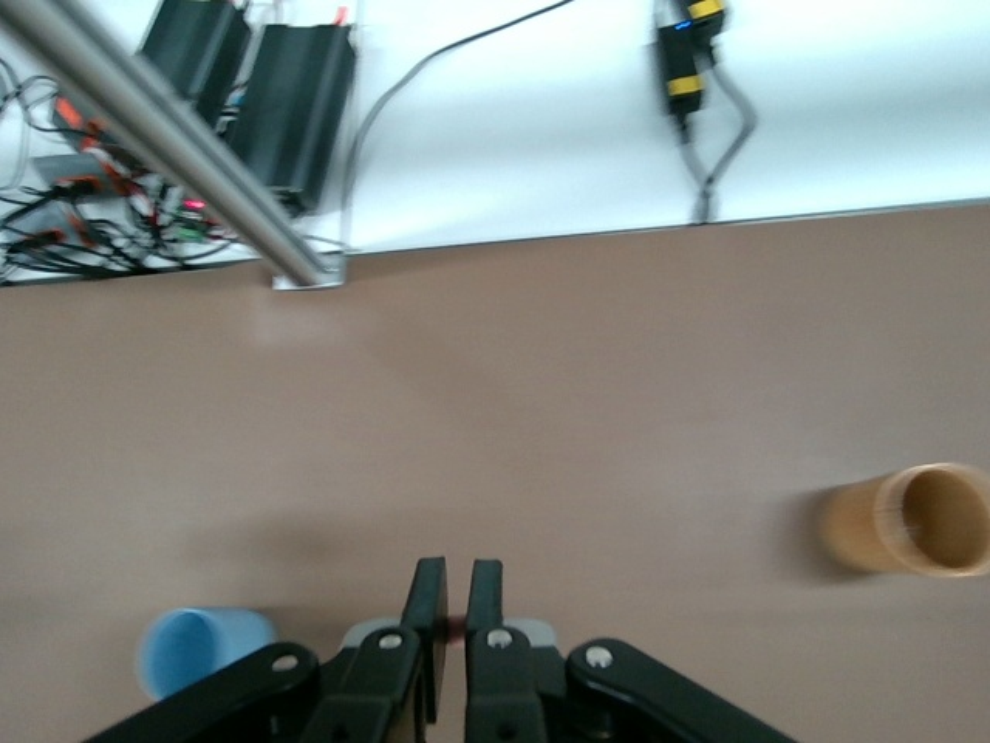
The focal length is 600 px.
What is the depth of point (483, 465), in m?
0.623
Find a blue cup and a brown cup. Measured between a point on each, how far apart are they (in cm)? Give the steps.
Blue cup: at (191, 643), depth ≈ 55.1 cm
Brown cup: at (919, 519), depth ≈ 52.2 cm
Offset in the image plane ≈ 66.8 cm
Depth offset = 55.1 - 52.2 = 2.9 cm
Distance = √(offset in the image plane² + depth offset²) = √(66.8² + 2.9²) = 66.9 cm
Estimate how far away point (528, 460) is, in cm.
61.7
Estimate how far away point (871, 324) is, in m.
0.599
